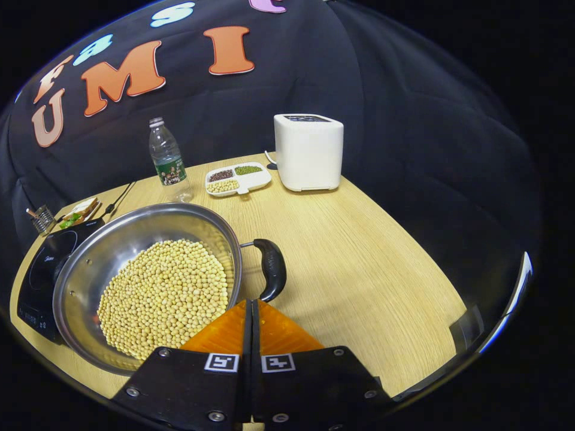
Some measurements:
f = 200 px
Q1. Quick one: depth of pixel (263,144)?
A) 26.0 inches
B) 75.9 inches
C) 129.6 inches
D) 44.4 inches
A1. A

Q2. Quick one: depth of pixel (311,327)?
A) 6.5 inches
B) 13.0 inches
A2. A

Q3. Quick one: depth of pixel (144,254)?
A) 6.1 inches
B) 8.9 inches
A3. B

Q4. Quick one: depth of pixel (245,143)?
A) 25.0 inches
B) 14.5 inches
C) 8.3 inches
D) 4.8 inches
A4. A

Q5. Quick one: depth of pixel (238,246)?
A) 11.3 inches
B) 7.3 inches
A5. B

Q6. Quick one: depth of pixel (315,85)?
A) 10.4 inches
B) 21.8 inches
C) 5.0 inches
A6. B

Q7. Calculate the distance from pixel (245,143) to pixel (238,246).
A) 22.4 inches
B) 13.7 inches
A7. A

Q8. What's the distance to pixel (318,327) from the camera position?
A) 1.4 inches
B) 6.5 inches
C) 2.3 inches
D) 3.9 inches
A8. B

